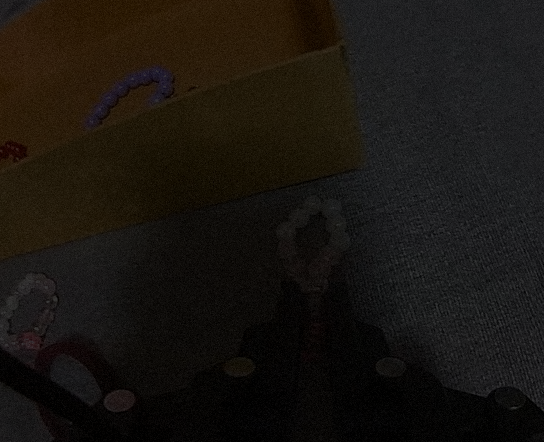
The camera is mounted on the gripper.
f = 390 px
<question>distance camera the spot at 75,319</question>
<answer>15.9 centimetres.</answer>
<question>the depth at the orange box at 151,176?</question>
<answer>14.1 centimetres.</answer>
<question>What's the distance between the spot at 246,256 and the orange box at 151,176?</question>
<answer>4.8 centimetres.</answer>
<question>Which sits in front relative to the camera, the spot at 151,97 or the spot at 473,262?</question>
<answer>The spot at 473,262.</answer>
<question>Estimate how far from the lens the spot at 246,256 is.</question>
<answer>15.0 centimetres.</answer>
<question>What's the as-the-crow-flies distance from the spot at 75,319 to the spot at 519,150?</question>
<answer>20.9 centimetres.</answer>
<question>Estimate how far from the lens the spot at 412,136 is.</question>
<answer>15.6 centimetres.</answer>
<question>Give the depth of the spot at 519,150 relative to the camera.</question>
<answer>13.6 centimetres.</answer>
